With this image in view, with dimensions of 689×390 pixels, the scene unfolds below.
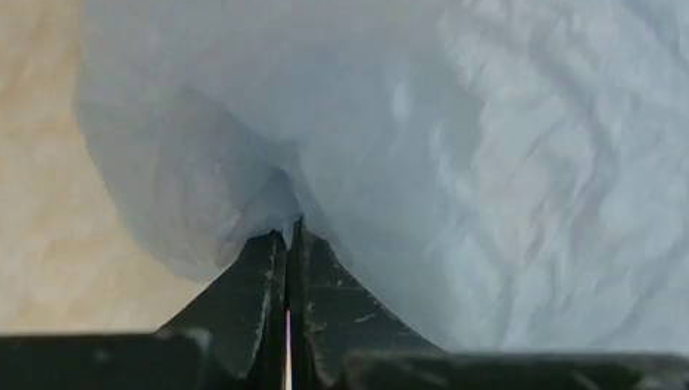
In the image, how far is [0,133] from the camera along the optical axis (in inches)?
13.49

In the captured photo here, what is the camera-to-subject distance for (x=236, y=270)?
10.1 centimetres

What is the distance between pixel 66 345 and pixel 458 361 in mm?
21

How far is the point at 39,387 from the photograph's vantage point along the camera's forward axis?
3.2 cm

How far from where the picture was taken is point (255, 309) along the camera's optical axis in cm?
8.6

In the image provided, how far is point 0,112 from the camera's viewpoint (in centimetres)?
34.4

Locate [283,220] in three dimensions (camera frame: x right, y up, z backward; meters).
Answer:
(-0.013, -0.005, -0.130)

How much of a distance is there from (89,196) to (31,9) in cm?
11.9

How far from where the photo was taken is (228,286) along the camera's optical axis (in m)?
0.09

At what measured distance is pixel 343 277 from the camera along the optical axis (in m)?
0.10

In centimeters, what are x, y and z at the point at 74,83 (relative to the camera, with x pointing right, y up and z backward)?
(-16.6, 6.8, -37.2)

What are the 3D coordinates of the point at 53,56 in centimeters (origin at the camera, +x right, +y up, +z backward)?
(-17.7, 8.4, -36.7)

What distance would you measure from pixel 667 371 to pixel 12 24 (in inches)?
15.74

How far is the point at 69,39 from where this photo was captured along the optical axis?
37.4cm

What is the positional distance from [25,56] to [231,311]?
1.108 ft

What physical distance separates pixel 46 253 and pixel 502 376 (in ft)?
1.19

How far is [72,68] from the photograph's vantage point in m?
0.37
